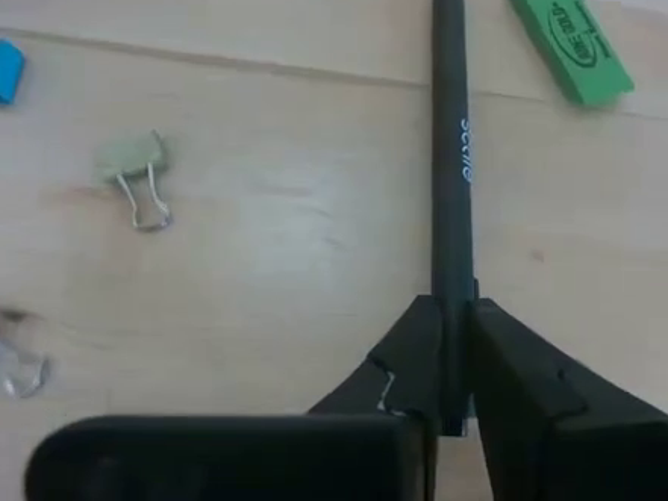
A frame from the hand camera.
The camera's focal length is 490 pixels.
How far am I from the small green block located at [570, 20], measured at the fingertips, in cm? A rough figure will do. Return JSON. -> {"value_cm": 10}
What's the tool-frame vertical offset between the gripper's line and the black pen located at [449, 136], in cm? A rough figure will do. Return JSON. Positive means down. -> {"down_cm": -3}
